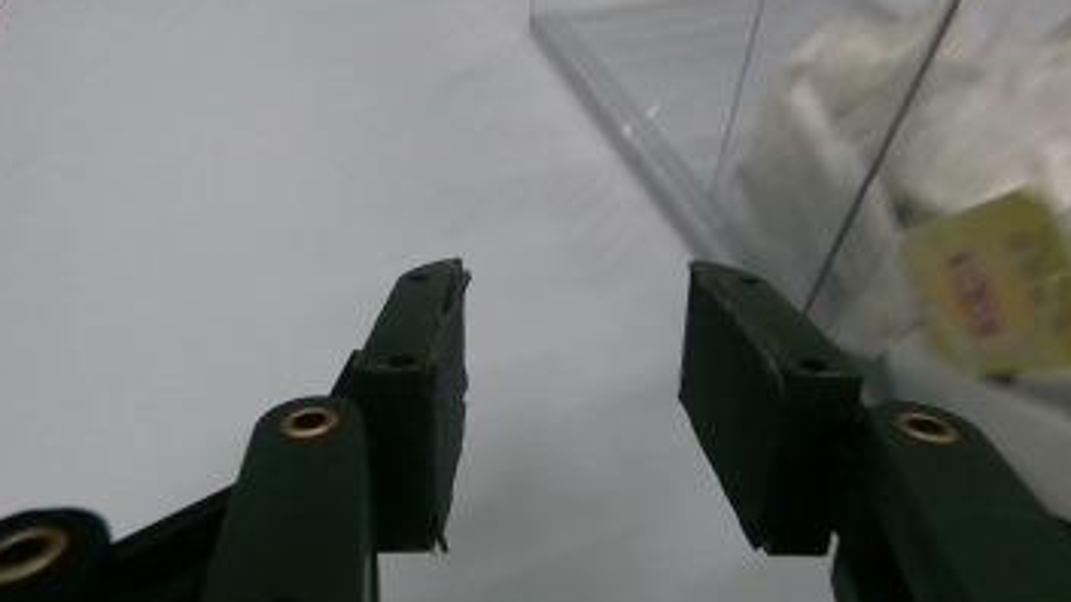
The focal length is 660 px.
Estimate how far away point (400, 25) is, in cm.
28.9
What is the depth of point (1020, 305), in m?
0.107
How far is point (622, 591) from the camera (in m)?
0.129
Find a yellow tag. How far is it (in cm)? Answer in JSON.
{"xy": [1011, 317], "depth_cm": 10.9}
